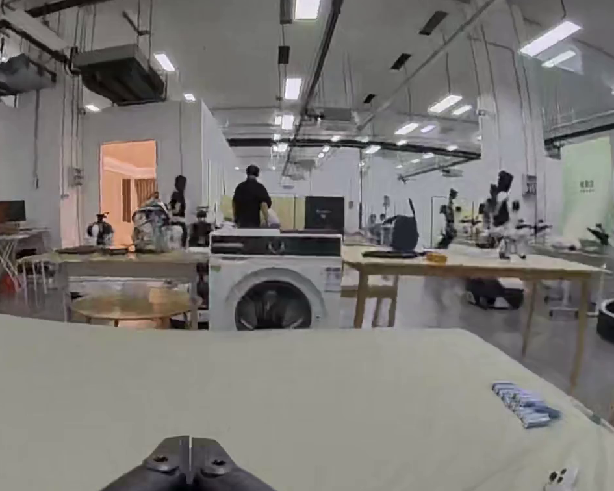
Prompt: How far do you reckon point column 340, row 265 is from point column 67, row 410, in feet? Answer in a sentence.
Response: Point column 340, row 265 and point column 67, row 410 are 4.2 feet apart.

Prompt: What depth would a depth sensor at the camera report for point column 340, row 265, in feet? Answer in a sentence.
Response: Seen from the camera, point column 340, row 265 lies at a depth of 5.4 feet.

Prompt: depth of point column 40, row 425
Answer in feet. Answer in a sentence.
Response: The depth of point column 40, row 425 is 1.5 feet.

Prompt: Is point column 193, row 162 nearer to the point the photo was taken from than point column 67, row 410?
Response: no

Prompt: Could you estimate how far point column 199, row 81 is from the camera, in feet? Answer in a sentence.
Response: The camera sees point column 199, row 81 at a depth of 27.6 feet.

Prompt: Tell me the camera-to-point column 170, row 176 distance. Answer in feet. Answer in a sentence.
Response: Along the camera's viewing axis, point column 170, row 176 is 20.4 feet out.

